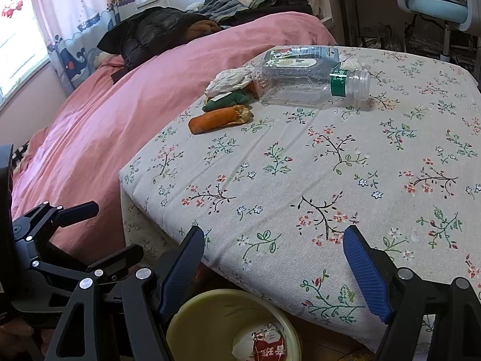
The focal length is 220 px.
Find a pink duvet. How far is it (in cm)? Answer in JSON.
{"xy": [113, 110], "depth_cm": 38.2}
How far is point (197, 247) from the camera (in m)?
0.10
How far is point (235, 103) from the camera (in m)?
0.31
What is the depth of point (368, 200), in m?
0.17
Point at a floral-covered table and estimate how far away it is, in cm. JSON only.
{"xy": [345, 171], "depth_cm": 19.9}
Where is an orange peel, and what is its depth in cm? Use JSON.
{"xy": [216, 119], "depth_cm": 29.1}
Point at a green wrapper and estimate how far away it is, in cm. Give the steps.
Position in the image: (222, 101)
Edge pixels: (204, 104), (249, 96)
Apparent size = sqrt((249 - 204)^2 + (104 - 96)^2) = 46 px
Real size: about 6.8 cm
Distance from the camera = focal length * real size / apparent size = 220 * 6.8 / 46 = 32.5 cm
